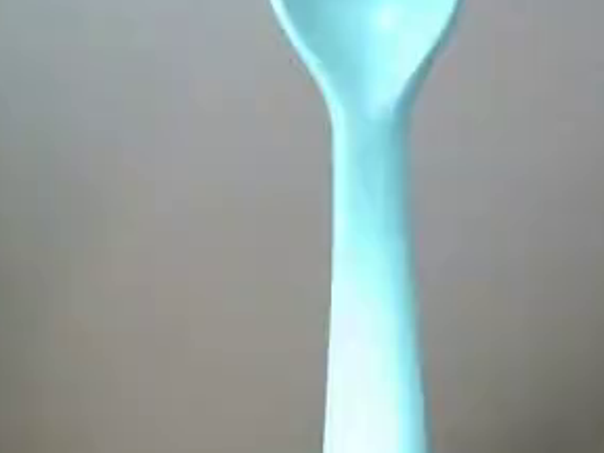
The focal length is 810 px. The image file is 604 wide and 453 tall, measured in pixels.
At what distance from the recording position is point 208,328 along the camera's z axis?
1.608ft

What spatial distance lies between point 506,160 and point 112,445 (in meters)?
0.357

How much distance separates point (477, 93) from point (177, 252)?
20.8 cm

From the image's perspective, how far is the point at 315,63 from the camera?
13.2 cm

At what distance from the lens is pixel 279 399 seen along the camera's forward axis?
48.3cm

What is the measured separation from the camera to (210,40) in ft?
1.370

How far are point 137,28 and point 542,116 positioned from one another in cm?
21.9

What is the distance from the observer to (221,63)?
41.9 cm

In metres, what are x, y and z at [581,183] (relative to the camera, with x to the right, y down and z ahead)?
(0.123, -0.019, 0.344)

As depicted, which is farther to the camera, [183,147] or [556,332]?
[183,147]

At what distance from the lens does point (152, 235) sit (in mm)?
487

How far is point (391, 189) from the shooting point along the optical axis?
0.430 ft

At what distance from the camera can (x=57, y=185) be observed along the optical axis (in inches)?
20.11

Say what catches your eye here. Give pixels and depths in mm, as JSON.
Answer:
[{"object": "small spoon", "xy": [368, 110], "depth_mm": 130}]

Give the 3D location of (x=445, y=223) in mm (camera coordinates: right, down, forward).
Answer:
(69, -2, 386)

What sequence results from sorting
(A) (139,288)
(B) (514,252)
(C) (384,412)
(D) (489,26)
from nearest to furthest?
1. (C) (384,412)
2. (D) (489,26)
3. (B) (514,252)
4. (A) (139,288)

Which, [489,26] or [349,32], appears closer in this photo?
[349,32]

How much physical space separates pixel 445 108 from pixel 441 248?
0.070 meters
